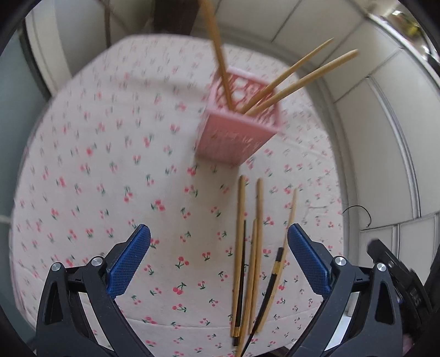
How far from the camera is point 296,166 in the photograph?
27.6 cm

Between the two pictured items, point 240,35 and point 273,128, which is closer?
point 273,128

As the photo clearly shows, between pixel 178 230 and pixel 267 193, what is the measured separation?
0.136 m

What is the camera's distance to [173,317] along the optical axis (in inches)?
6.10

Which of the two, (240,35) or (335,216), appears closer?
(335,216)

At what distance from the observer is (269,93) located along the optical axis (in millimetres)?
171

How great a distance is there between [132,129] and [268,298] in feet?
1.015

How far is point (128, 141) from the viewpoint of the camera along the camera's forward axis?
0.666ft

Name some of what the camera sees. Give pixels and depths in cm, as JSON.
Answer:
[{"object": "pink perforated holder", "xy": [236, 137], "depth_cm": 17.0}, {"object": "cherry-print tablecloth", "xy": [96, 164], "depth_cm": 18.0}]

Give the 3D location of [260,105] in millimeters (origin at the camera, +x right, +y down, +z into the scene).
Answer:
(44, -80, 168)

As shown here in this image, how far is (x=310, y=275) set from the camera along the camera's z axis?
70mm

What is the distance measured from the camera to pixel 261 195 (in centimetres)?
23.6

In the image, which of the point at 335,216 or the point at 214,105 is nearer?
the point at 214,105

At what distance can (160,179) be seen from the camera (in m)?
0.203

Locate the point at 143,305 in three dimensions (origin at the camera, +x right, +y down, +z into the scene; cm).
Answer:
(-9.3, 15.4, 14.9)

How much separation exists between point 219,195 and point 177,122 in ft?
0.396

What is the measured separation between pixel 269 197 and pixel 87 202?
250 millimetres

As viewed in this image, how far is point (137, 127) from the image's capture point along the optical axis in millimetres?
212
